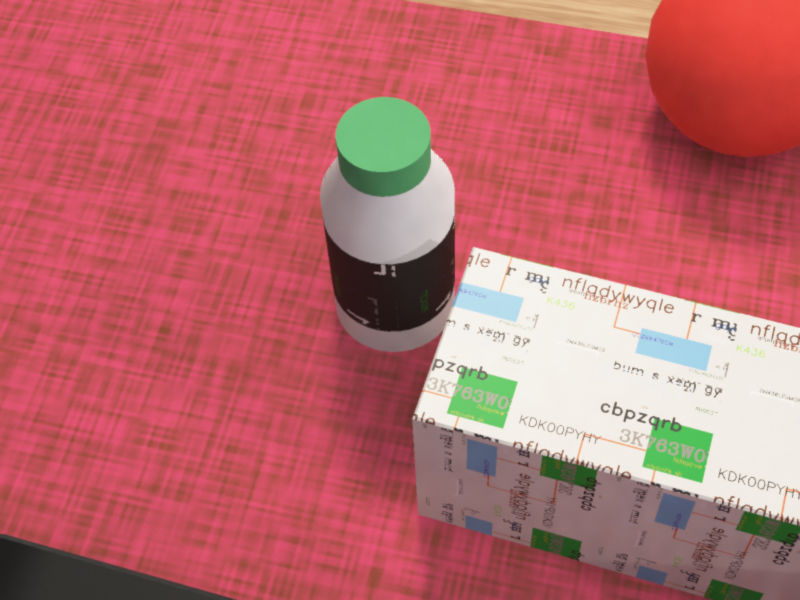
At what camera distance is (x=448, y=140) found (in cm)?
54.5

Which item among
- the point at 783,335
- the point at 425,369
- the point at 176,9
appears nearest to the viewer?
the point at 783,335

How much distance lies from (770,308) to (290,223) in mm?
186

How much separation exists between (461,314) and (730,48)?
0.499 ft

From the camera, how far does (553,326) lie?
411 mm

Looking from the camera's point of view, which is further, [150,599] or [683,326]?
[150,599]

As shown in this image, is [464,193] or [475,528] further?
[464,193]

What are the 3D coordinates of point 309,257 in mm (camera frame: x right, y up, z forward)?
(-35, 16, 518)

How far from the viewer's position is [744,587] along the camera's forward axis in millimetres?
424

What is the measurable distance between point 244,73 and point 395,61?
0.211 feet

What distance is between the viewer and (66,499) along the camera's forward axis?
1.537 feet

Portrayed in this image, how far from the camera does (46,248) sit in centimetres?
52.4

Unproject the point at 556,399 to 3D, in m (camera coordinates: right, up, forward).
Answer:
(0.047, -0.030, 0.398)

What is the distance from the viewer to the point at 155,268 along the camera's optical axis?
518 mm

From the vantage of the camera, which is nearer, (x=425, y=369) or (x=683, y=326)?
(x=683, y=326)

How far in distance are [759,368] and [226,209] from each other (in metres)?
0.226

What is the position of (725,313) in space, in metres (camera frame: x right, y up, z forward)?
(0.100, -0.004, 0.412)

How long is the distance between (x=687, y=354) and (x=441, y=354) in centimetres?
7.4

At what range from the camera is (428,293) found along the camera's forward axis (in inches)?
18.40

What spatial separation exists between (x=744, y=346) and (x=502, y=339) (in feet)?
0.240

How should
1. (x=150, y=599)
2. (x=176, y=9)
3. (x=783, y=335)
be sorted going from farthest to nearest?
(x=176, y=9)
(x=150, y=599)
(x=783, y=335)

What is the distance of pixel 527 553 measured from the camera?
45.2 centimetres

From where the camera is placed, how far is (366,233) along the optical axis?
0.434m
